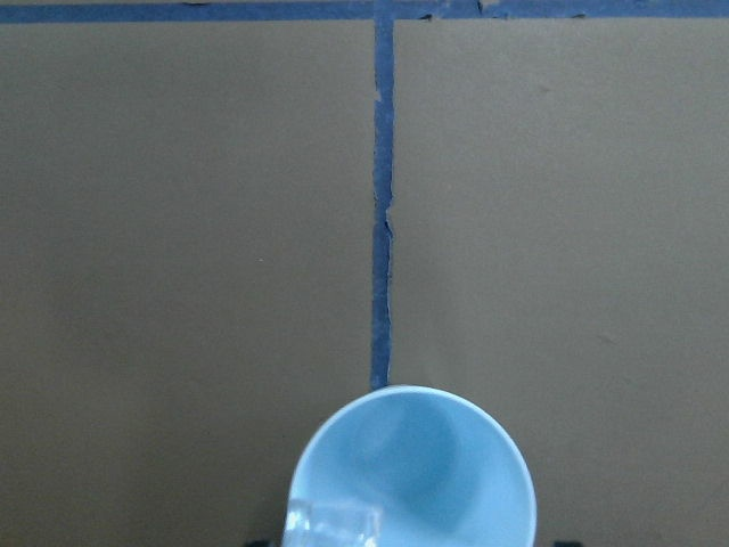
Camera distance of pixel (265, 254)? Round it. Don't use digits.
twenty-six centimetres

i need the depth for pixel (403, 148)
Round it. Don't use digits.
twenty-six centimetres

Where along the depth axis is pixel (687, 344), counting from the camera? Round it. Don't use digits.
twenty-five centimetres

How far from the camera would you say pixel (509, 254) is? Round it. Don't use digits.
twenty-five centimetres

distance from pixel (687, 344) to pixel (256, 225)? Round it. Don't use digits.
twenty-one centimetres

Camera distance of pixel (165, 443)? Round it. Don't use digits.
twenty-five centimetres

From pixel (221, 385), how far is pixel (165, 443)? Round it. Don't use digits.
four centimetres

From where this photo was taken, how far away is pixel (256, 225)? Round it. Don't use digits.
twenty-six centimetres

